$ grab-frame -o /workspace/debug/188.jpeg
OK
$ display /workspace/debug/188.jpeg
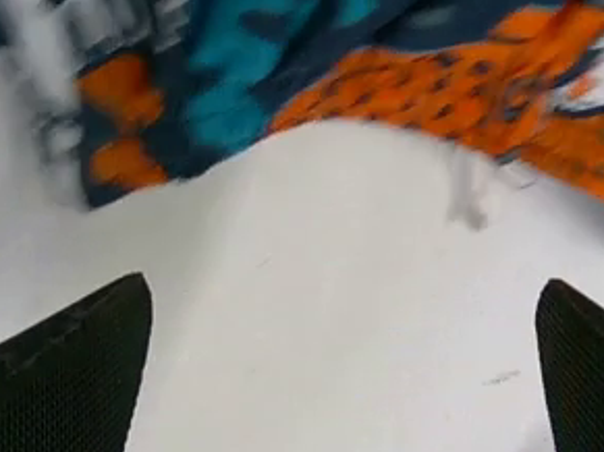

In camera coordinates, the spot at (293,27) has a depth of 19 cm.
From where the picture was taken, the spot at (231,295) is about 28 cm away.
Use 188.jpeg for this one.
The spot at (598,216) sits 33 cm from the camera.
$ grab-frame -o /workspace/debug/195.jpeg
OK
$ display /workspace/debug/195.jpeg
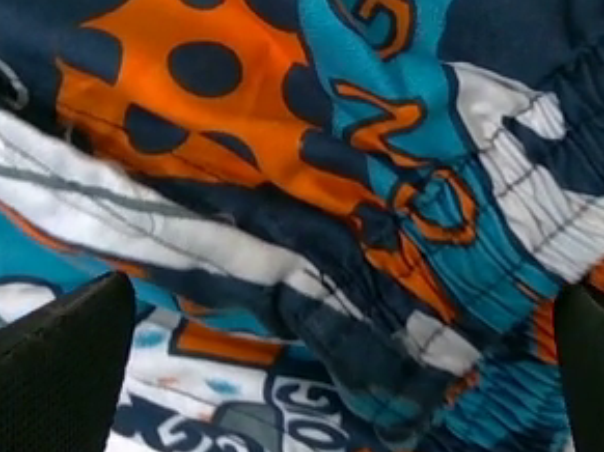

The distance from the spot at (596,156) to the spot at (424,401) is 6 cm.
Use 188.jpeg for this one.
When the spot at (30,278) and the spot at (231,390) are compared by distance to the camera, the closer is the spot at (30,278).
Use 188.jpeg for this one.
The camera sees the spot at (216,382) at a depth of 30 cm.
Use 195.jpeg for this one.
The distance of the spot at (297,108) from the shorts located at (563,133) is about 5 cm.
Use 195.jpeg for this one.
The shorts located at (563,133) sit 14 cm from the camera.
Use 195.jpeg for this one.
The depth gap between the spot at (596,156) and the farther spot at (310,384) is 5 cm.
